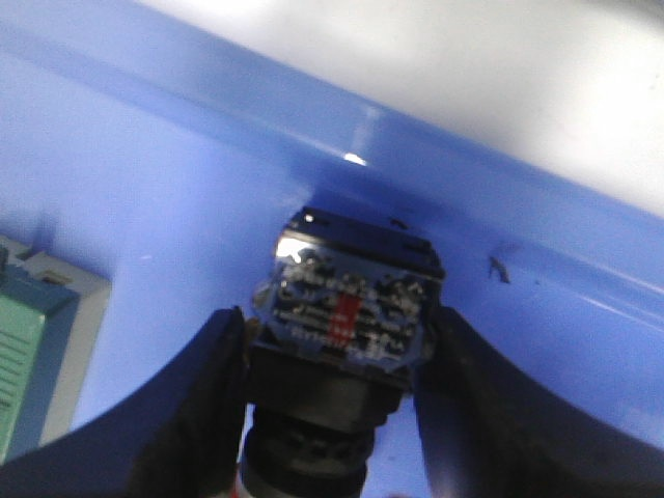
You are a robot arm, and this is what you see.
The distance between the lens and the spot at pixel (551,86) is 0.131 m.
From the lens, the spot at pixel (280,222) is about 0.143 m away.
The camera depth at the spot at pixel (647,161) is 0.131 m.
